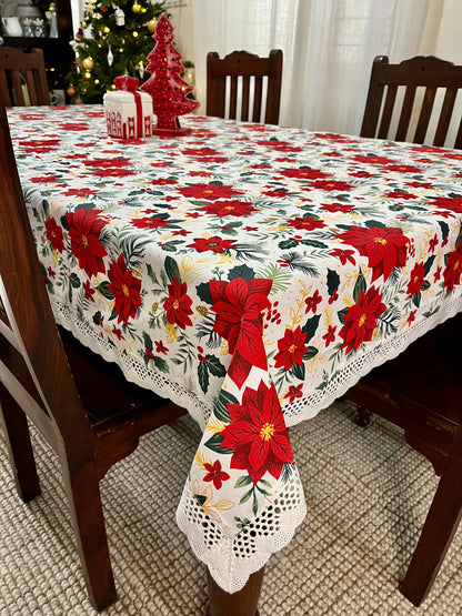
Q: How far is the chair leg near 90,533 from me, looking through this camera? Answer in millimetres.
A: 1679 millimetres
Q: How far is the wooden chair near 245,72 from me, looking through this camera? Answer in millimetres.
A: 3222 millimetres
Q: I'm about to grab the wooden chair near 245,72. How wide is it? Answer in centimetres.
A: 36.8 centimetres
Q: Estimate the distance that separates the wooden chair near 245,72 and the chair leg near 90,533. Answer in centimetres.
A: 237.5 centimetres
